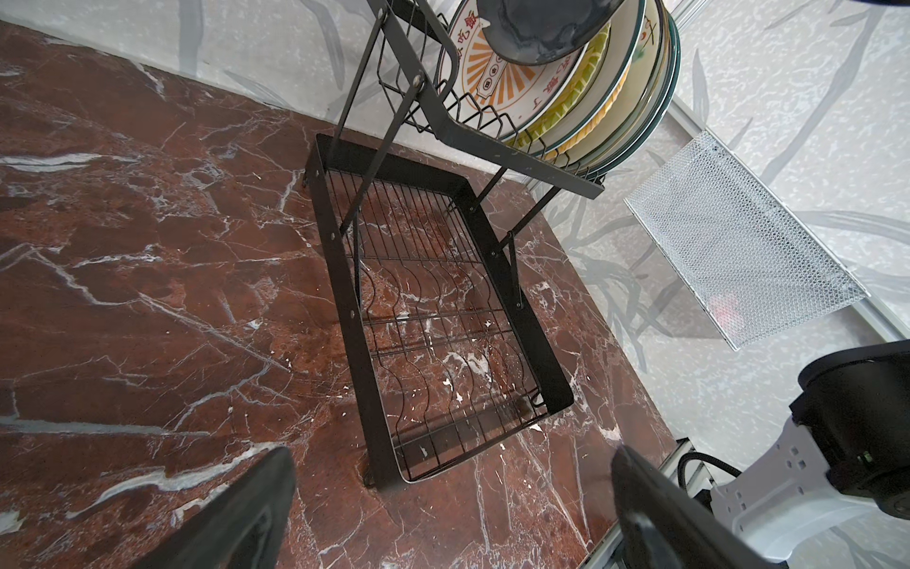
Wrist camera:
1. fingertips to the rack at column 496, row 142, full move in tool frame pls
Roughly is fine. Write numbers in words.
right by one inch; up by three inches; forward by nine inches
